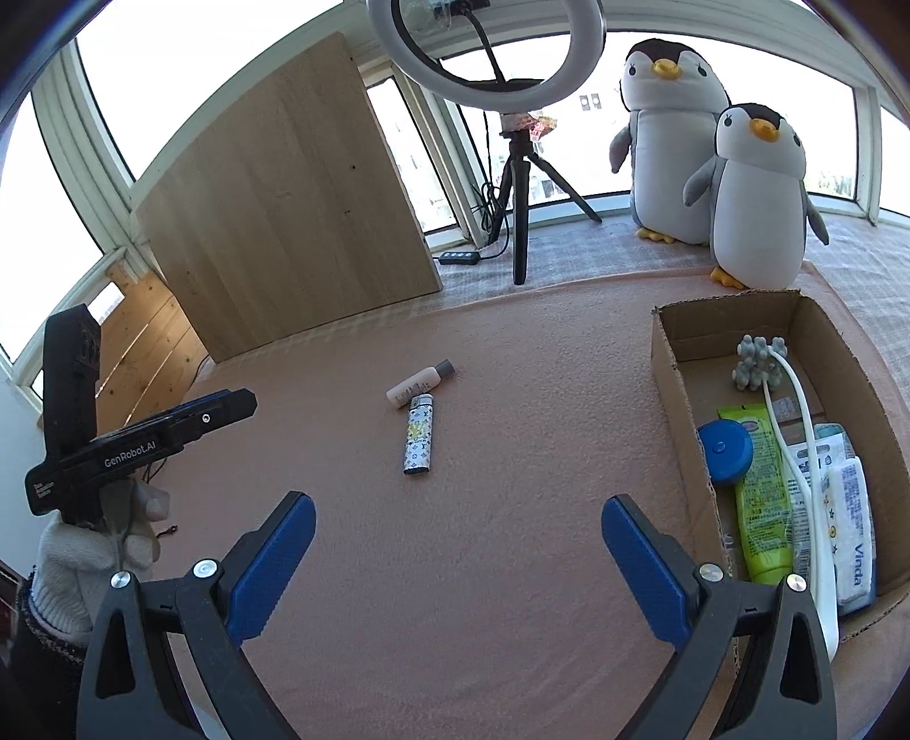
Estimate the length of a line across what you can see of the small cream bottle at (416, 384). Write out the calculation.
Actual size ≈ 7.2 cm
Opposite edges: (389, 401), (451, 365)
Size in pixels = sqrt((451 - 389)^2 + (401 - 365)^2) = 72 px
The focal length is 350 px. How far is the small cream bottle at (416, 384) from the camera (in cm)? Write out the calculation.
Depth = focal length * actual size / size in pixels = 350 * 7.2 / 72 = 35.0 cm
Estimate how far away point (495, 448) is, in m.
0.286
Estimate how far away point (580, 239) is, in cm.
44.8
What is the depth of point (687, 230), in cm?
34.4
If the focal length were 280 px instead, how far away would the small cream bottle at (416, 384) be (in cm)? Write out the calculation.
Depth = focal length * actual size / size in pixels = 280 * 7.2 / 72 = 28.0 cm
